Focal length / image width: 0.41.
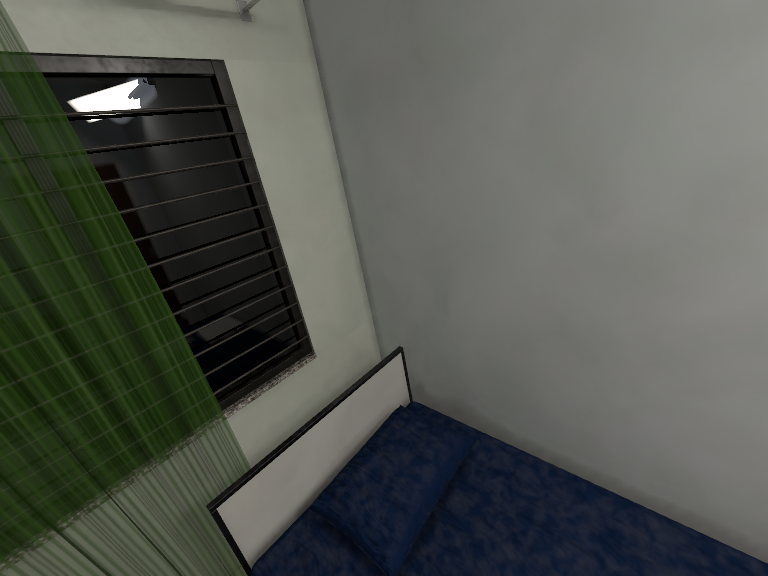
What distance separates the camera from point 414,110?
120.6 cm

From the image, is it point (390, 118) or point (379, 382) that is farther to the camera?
point (379, 382)

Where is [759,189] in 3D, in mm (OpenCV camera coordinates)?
(833, -218, 737)

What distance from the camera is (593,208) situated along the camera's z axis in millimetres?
961

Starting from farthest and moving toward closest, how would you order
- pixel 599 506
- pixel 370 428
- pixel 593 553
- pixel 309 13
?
pixel 370 428 > pixel 309 13 > pixel 599 506 > pixel 593 553

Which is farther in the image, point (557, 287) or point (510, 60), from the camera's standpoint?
point (557, 287)

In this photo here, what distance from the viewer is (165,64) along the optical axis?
3.437 feet

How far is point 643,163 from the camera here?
0.848m

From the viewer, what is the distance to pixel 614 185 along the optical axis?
0.907 meters

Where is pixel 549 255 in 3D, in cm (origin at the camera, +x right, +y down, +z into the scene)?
(54.7, -10.7, 109.9)

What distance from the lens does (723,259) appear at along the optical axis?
2.698ft

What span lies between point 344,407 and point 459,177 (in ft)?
3.494

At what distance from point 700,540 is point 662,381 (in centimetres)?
51.1

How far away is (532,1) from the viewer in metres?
0.863

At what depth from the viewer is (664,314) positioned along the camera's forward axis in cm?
95.2

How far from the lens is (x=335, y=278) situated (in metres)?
1.661

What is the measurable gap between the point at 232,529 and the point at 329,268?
3.530 feet

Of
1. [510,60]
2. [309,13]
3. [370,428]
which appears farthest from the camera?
[370,428]

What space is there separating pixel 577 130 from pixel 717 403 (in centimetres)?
87.7

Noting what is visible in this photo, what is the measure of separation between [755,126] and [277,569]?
1829 mm

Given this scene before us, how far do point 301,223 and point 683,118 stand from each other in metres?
1.276

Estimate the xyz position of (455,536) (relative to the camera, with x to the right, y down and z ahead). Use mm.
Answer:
(251, 871, 1165)

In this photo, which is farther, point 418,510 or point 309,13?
point 309,13
